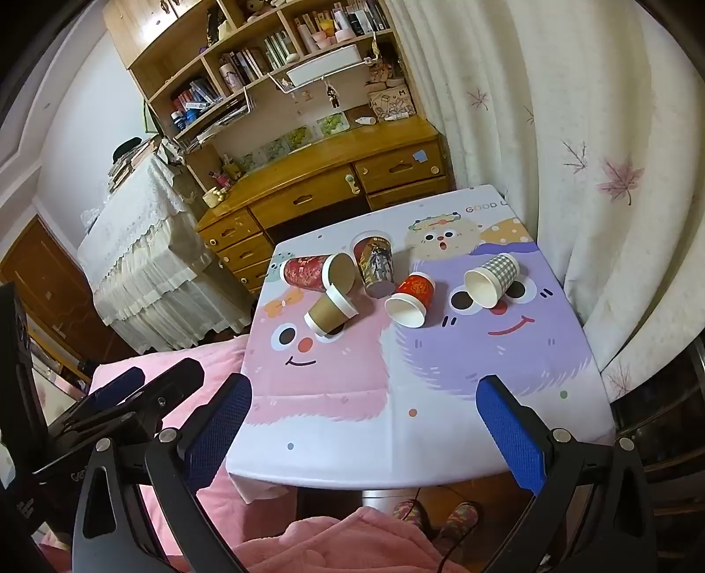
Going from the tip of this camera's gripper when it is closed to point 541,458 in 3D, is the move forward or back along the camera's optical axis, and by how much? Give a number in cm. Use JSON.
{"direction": "back", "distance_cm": 6.8}

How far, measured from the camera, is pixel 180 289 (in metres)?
1.375

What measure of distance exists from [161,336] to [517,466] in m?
2.299

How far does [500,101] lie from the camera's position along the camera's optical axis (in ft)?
1.219

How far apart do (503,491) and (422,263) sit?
0.895 meters

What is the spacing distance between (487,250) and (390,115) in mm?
1074

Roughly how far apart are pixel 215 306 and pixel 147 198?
2.631 ft

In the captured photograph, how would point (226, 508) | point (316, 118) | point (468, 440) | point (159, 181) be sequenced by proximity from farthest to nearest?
1. point (316, 118)
2. point (159, 181)
3. point (226, 508)
4. point (468, 440)

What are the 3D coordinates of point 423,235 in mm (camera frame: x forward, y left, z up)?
(624, -145, 162)

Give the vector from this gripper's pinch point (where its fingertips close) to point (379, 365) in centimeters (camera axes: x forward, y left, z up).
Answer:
(32.8, -2.7, -7.1)

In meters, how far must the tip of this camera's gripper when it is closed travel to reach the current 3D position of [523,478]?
0.087

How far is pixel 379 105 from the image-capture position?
44.20 inches

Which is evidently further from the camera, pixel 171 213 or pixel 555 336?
pixel 171 213

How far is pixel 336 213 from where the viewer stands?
1.183 m

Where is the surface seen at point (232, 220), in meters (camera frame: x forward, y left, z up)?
(1.164, 0.634, 0.402)

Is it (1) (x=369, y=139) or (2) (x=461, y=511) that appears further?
(1) (x=369, y=139)

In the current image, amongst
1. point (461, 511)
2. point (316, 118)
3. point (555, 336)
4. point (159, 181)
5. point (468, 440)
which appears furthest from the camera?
point (316, 118)

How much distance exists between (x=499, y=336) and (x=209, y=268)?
1524 mm

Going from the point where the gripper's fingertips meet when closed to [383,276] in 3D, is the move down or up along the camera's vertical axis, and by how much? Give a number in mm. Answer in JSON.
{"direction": "up", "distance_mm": 87}

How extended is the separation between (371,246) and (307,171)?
70.9cm

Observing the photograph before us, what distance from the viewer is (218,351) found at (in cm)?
80.3

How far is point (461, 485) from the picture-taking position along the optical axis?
0.810 m

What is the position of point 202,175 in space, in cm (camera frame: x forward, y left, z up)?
(123.6, 92.8, 74.1)

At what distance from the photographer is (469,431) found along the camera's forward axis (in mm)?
338

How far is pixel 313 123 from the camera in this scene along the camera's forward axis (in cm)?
131.1

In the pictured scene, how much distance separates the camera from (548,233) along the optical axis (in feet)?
1.353
